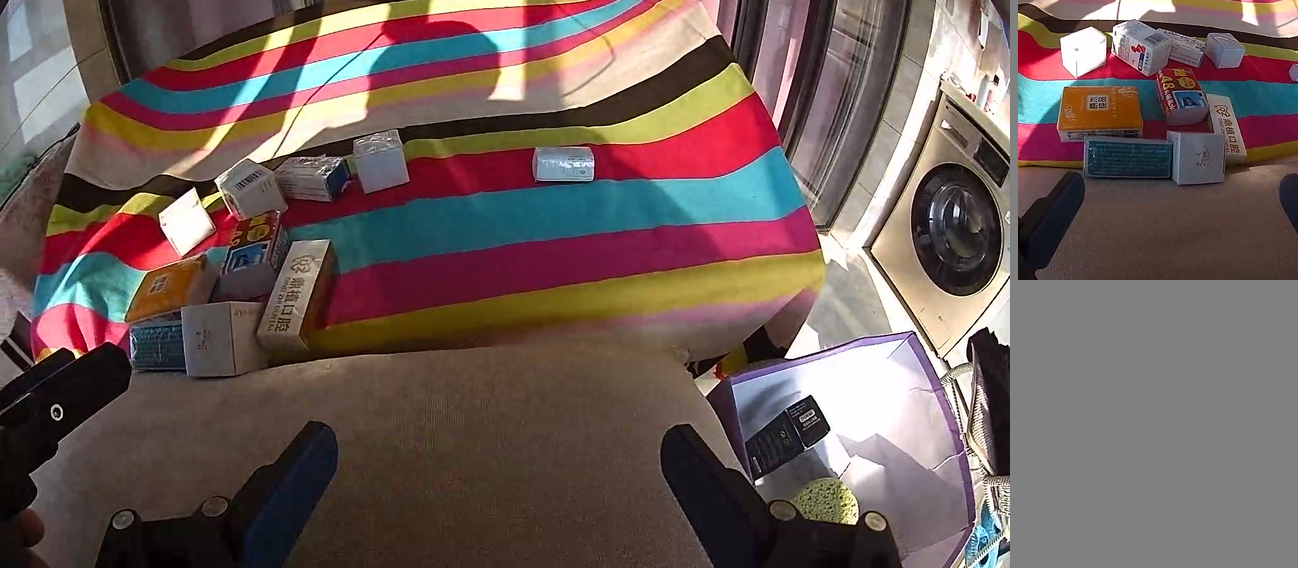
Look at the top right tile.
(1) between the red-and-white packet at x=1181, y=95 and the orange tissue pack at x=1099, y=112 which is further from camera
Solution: The red-and-white packet.
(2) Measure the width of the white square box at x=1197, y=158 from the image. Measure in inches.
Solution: 1.6 in.
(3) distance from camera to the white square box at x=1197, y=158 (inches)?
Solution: 7.0 in.
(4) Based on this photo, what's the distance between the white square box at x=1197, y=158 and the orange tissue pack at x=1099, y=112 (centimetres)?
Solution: 9.1 cm.
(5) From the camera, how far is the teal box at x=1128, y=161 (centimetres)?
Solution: 17.4 cm.
